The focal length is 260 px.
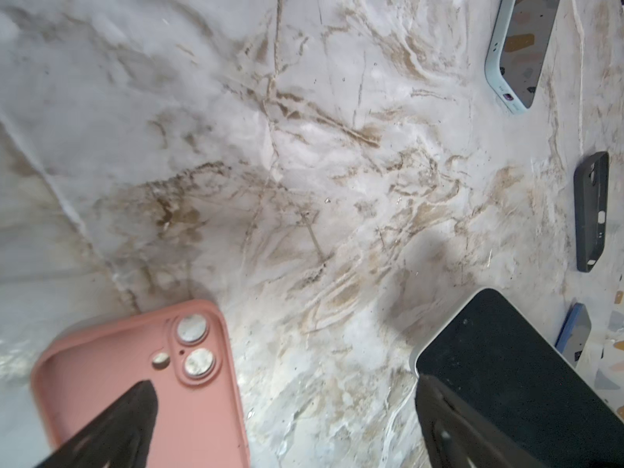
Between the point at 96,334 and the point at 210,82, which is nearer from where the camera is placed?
the point at 96,334

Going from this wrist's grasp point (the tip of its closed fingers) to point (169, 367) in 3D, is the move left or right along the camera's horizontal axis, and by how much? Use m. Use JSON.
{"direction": "left", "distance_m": 0.060}

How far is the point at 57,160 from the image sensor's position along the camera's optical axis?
9.3 centimetres

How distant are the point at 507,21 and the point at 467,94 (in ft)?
0.218

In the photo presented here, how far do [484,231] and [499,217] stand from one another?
0.028 meters

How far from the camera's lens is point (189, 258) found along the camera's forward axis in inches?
4.81

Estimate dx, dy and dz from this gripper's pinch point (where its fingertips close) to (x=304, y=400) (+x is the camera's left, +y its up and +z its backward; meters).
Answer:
(-0.004, -0.045, -0.074)

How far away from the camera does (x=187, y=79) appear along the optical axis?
11.7 cm

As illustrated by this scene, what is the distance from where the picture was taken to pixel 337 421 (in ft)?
0.601

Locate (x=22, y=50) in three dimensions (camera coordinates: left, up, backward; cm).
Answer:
(10.4, 6.1, -8.7)

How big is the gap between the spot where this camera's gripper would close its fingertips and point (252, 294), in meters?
0.060

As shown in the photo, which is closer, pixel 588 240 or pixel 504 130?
pixel 504 130

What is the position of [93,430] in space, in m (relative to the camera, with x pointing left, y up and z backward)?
(0.058, -0.049, -0.062)

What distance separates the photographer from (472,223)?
25.7 centimetres

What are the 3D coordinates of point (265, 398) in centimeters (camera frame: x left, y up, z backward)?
(2.8, -9.1, -15.0)

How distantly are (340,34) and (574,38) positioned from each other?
34.5 cm

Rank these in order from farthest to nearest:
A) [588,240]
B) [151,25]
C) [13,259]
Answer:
[588,240], [151,25], [13,259]

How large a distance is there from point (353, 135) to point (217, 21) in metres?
0.093

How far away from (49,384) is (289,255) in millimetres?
119

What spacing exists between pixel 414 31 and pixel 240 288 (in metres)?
0.201

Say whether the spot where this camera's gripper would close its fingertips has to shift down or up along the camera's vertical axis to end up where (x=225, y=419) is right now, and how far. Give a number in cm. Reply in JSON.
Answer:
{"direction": "down", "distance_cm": 4.0}

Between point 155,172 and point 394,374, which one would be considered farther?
point 394,374

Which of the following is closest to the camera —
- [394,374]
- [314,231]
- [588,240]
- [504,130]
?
[314,231]

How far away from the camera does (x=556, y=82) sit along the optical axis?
1.069ft

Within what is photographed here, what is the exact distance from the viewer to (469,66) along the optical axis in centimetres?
23.6

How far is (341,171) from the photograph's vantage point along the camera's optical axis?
0.557ft

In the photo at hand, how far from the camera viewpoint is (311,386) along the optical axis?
0.168 m
